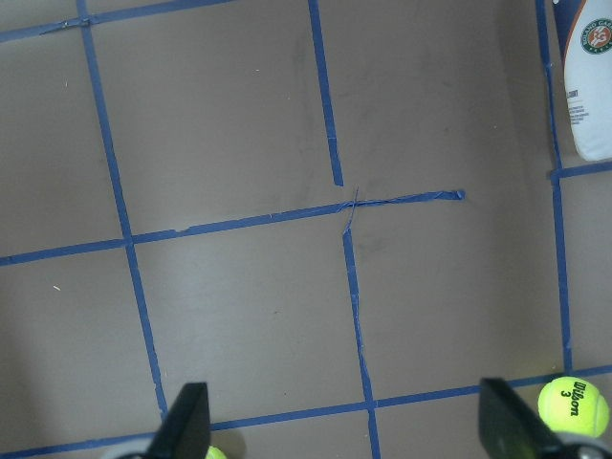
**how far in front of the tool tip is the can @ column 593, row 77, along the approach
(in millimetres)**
287

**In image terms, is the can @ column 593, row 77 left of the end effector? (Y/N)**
N

